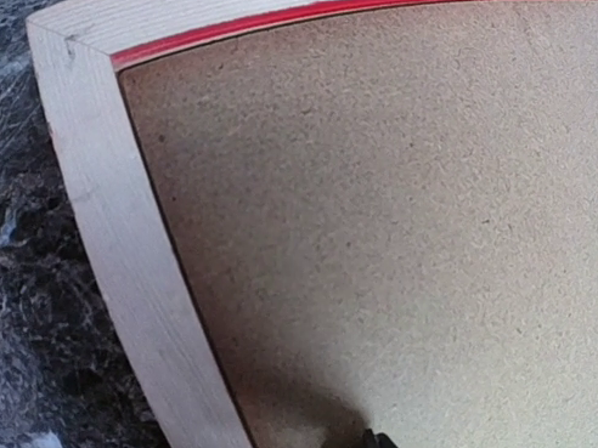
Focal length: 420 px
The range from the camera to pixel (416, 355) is 10.0 centimetres.
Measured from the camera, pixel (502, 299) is 10.7 centimetres away.
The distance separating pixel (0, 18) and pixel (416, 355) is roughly 13.7 centimetres.
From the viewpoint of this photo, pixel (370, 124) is 9.5 centimetres away.
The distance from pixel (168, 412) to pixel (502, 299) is 9.0 centimetres.
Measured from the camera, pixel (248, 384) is 8.8 centimetres away.
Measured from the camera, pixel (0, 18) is 7.8 centimetres away.
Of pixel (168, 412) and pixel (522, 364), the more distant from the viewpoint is pixel (522, 364).
